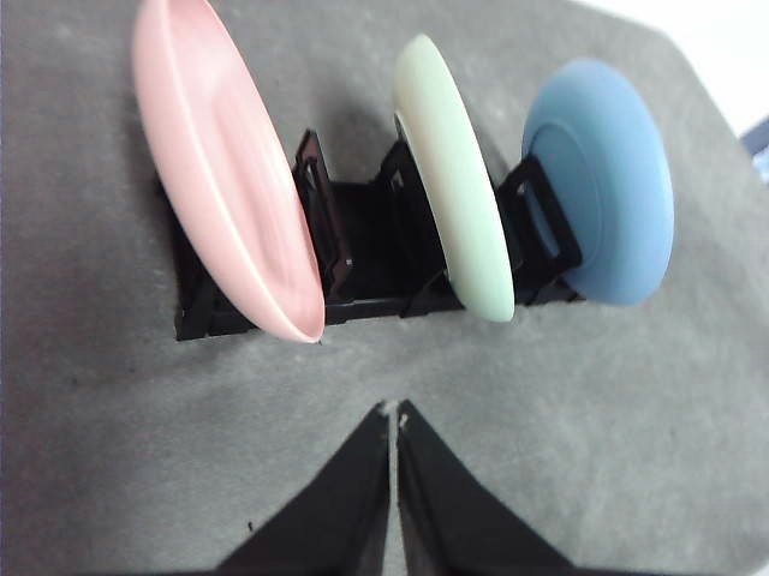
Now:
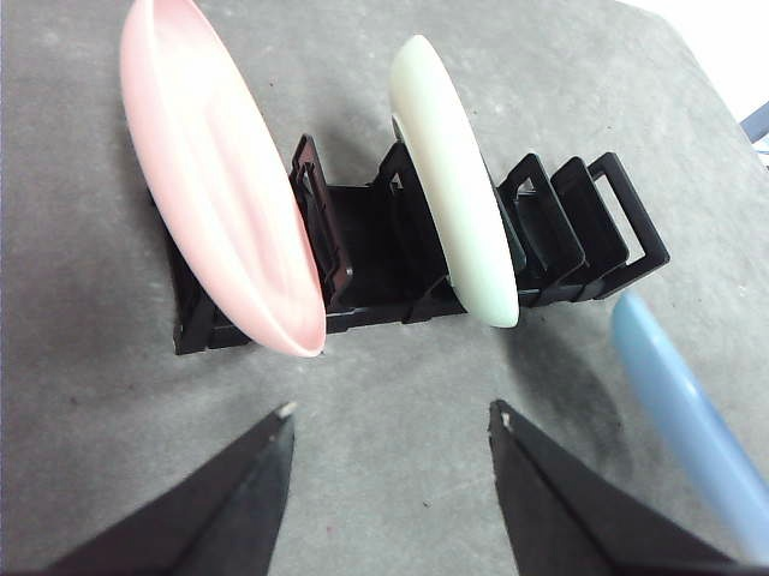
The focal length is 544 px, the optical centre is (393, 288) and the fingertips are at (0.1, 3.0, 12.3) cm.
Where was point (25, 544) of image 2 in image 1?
[25, 519]
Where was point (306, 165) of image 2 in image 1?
[310, 159]
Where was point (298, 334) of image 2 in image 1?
[300, 323]
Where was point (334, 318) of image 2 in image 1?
[333, 309]
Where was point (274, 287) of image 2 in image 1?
[276, 277]
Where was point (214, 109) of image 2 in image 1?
[221, 104]
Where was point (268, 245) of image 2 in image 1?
[270, 235]
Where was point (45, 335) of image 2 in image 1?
[48, 317]
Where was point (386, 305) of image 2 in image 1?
[384, 298]
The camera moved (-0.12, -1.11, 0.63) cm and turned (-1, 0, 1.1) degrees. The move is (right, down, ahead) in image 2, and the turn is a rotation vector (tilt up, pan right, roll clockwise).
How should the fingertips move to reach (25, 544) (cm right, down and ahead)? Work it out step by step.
In image 1: (25, 519)
Lens distortion: small
Corrected for the turn = (25, 519) rotated by (1, 0, -1.1) degrees = (32, 515)
Parallax in y = 515 - 544 = -29 px
Pixels from centre = 515 - 288 = 227 px
Depth = (focal length · move down - pixels from centre · move ahead) / parallax = (544 · (-1.11) - 227 · 0.63) / (-29) = (-603.84 - 143.01) / (-29) = -746.85 / (-29) = 25.8 cm
Right of the camera = (x - centre x) · depth / focal length = (25 - 393) · 25.8 / 544 = -17.5 cm
Down from the camera = (y - centre y) · depth / focal length = (544 - 288) · 25.8 / 544 = 12.1 cm
From the fingertips = (right, down, depth) - fingertips = (-17.5, 12.1, 25.8) - (0.1, 3.0, 12.3) = (-17.6, 9.1, 13.5) cm
Would closing now pinch that exact spot? no
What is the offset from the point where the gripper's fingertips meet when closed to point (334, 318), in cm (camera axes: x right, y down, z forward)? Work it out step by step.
In image 1: (333, 309)
Lens distortion: small
Corrected for the turn = (333, 309) rotated by (1, 0, -1.1) degrees = (333, 301)
Parallax in y = 301 - 318 = -17 px
Pixels from centre = 301 - 288 = 13 px
Depth = (focal length · move down - pixels from centre · move ahead) / parallax = (544 · (-1.11) - 13 · 0.63) / (-17) = (-603.84 - 8.19) / (-17) = -612.03 / (-17) = 36.0 cm
Right of the camera = (x - centre x) · depth / focal length = (334 - 393) · 36.0 / 544 = -3.9 cm
Down from the camera = (y - centre y) · depth / focal length = (318 - 288) · 36.0 / 544 = 2.0 cm
From the fingertips = (right, down, depth) - fingertips = (-3.9, 2.0, 36.0) - (0.1, 3.0, 12.3) = (-4.0, -1.0, 23.7) cm
Would closing now pinch that exact spot? no
